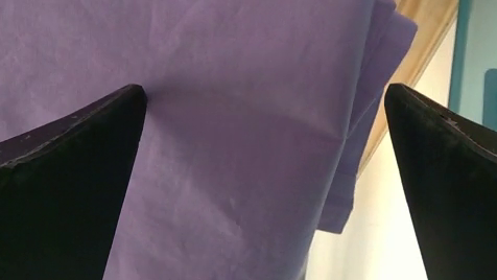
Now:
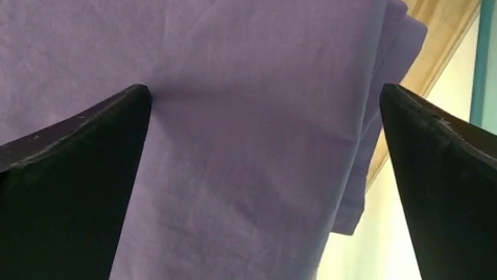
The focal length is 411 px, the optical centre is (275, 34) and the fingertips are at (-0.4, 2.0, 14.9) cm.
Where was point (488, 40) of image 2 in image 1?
[464, 30]
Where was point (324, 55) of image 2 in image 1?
[310, 51]
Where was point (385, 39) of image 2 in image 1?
[374, 35]
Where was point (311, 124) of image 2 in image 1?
[298, 122]
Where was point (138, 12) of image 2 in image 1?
[124, 6]
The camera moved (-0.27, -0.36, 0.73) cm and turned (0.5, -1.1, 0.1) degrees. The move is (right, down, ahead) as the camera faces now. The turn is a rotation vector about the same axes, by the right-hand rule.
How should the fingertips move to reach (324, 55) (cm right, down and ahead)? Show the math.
In image 1: (310, 51)
Lens distortion: small
Corrected for the turn = (310, 51) rotated by (-0.5, 1.1, -0.1) degrees = (318, 55)
Shift in x = 318 - 324 = -6 px, too small to triangulate
Depth ≈ 14.9 cm
Right of the camera = (x - centre x) · depth / focal length = (324 - 275) · 14.9 / 411 = 1.8 cm
Down from the camera = (y - centre y) · depth / focal length = (55 - 34) · 14.9 / 411 = 0.8 cm
From the fingertips = (right, down, depth) - fingertips = (1.8, 0.8, 14.9) - (-0.4, 2.0, 14.9) = (2.2, -1.2, 0.0) cm
Between the fingers? maybe
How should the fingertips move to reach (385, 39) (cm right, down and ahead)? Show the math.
In image 1: (374, 35)
Lens distortion: small
Corrected for the turn = (374, 35) rotated by (-0.5, 1.1, -0.1) degrees = (382, 38)
Shift in x = 382 - 385 = -3 px, too small to triangulate
Depth ≈ 15.4 cm
Right of the camera = (x - centre x) · depth / focal length = (385 - 275) · 15.4 / 411 = 4.1 cm
Down from the camera = (y - centre y) · depth / focal length = (39 - 34) · 15.4 / 411 = 0.2 cm
From the fingertips = (right, down, depth) - fingertips = (4.1, 0.2, 15.4) - (-0.4, 2.0, 14.9) = (4.5, -1.8, 0.5) cm
Between the fingers? no
